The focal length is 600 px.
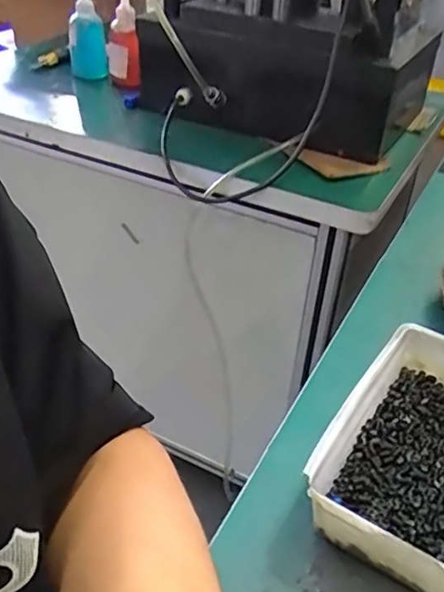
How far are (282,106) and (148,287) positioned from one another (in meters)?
0.34

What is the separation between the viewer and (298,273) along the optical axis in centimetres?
84.9

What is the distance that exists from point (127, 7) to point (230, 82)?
0.24m

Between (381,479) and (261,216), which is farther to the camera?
(261,216)

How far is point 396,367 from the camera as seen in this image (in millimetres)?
483

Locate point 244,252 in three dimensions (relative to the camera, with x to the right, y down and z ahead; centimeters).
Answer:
(3.2, -6.2, 85.3)

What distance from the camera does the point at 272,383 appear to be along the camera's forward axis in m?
0.89

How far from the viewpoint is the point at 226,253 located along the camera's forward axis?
85.8cm

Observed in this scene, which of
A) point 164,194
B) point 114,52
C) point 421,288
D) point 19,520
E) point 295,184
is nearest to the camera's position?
point 19,520

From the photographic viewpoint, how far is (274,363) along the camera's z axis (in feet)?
2.93

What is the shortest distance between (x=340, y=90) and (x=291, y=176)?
157 mm

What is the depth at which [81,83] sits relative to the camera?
1056 mm

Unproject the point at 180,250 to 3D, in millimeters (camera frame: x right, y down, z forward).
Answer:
(-61, -66, 882)

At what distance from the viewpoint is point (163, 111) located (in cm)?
91.9

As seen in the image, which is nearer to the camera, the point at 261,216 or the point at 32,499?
the point at 32,499

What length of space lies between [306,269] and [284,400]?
20.0 cm

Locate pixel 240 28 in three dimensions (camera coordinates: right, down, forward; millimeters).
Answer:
(27, -382, 879)

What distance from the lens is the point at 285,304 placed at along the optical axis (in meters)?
0.87

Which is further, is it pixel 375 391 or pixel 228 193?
pixel 228 193

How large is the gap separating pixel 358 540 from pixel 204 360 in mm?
586

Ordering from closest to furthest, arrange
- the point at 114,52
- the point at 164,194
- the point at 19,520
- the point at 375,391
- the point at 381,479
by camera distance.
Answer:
1. the point at 19,520
2. the point at 381,479
3. the point at 375,391
4. the point at 164,194
5. the point at 114,52

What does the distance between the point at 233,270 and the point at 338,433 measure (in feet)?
1.60

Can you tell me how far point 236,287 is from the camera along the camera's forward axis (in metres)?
0.87
